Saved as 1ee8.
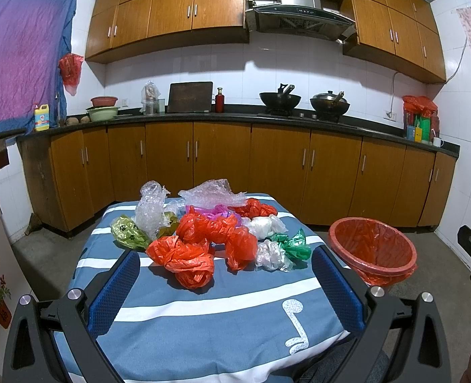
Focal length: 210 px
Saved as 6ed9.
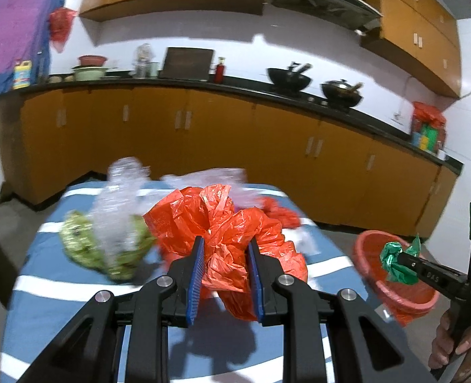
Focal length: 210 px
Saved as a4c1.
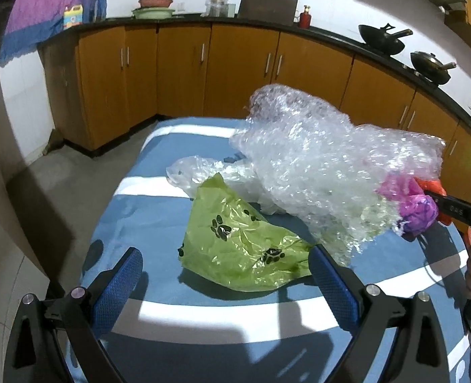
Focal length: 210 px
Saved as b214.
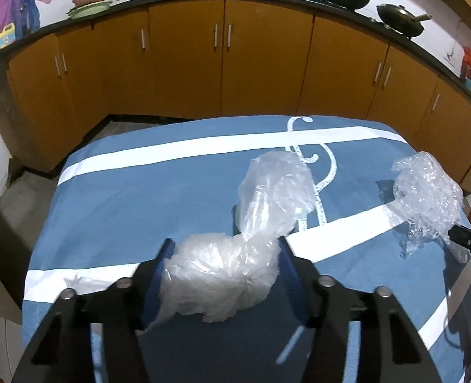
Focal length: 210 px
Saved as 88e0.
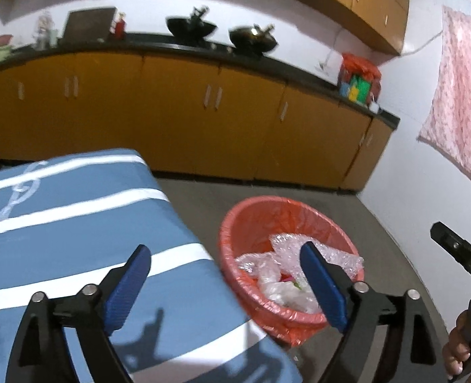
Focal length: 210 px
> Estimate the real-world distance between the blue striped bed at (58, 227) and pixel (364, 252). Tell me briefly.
My estimate is 1.47 meters.
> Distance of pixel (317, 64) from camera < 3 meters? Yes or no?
yes
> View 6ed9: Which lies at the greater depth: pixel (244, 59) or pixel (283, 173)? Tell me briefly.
Pixel (244, 59) is the more distant one.
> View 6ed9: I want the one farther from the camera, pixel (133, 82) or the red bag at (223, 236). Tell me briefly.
That would be pixel (133, 82).
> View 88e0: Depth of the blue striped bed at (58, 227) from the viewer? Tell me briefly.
Around 0.22 meters.
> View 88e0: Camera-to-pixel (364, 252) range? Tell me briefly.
I'd say 1.12 meters.
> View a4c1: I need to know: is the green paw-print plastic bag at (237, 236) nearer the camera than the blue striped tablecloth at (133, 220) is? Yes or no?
yes
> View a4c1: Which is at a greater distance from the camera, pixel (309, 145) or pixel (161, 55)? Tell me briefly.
I think pixel (161, 55).
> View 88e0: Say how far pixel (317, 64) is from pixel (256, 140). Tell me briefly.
They're about 1.03 meters apart.
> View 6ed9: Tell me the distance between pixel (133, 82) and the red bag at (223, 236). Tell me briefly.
Looks like 1.30 meters.
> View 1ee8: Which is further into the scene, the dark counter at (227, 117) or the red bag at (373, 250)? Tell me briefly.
It's the dark counter.
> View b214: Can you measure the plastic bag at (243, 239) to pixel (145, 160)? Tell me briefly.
Estimated: 0.14 meters.
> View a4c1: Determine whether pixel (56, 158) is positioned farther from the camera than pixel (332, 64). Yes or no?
yes
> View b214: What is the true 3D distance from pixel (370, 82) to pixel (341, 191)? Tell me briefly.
Straight line: 0.92 meters.
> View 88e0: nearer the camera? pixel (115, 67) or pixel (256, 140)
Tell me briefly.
It's pixel (115, 67).
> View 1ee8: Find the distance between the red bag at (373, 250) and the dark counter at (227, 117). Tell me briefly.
Around 1.08 meters.
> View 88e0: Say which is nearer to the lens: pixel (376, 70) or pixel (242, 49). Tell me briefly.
Pretty sure it's pixel (242, 49).
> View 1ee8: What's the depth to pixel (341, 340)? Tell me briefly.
Estimated at 0.23 meters.
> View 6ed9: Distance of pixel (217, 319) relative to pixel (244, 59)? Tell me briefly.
Around 1.69 meters, point to point.
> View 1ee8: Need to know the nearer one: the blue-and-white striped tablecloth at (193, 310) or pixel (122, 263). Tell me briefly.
Pixel (122, 263) is closer to the camera.
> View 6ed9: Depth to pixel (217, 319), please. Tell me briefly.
Roughly 0.21 meters from the viewpoint.
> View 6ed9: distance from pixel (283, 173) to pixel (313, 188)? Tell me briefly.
0.22 meters or so.
